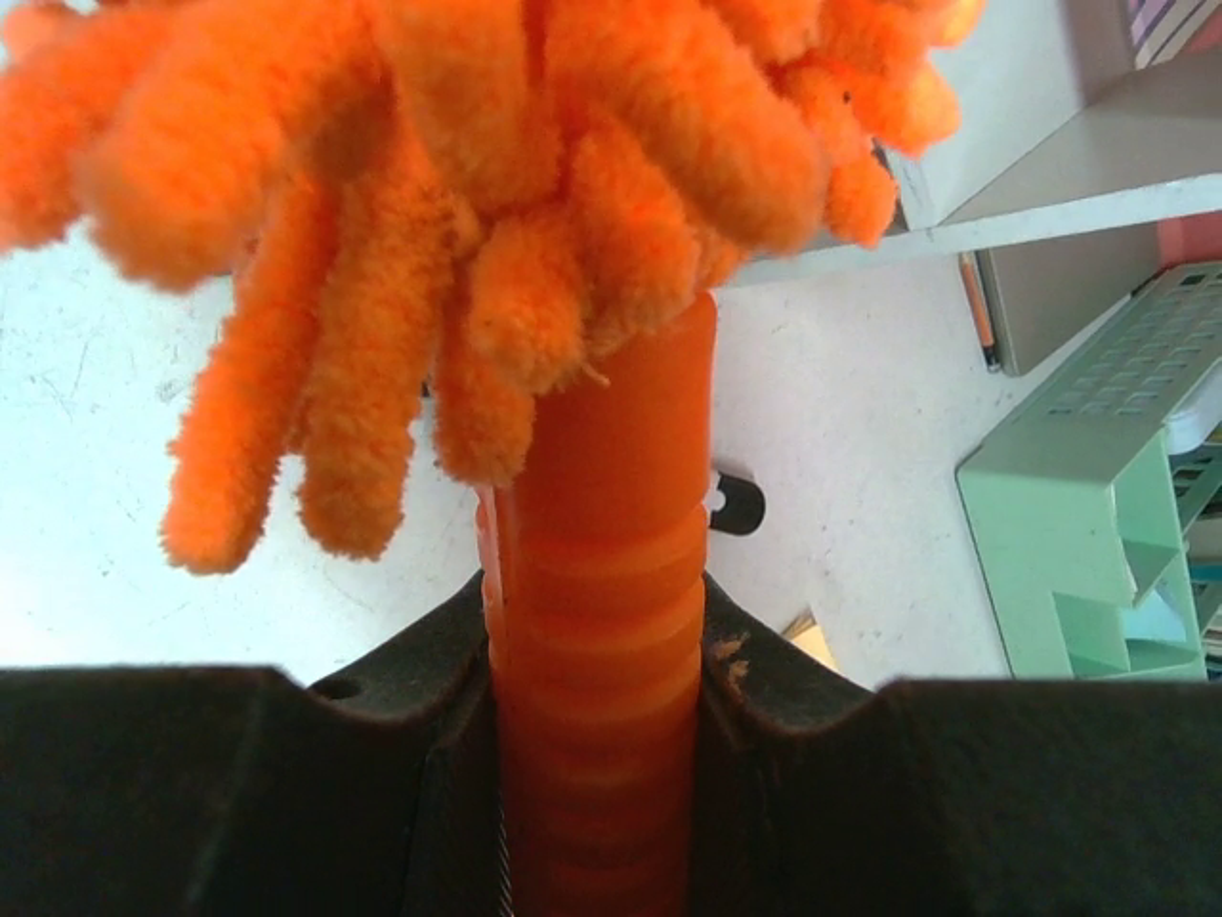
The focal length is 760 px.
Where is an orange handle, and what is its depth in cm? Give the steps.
Position in the image: (602, 631)
Edges: (485, 600), (702, 607)
Apparent size = √((702 − 485)² + (607 − 600)²) = 217 px
Physical size ≈ 2.4 cm
Depth = focal length × physical size / apparent size = 760 × 2.4 / 217 = 8.4 cm
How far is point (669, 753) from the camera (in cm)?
8.5
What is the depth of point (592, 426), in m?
0.069
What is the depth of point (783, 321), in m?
0.388
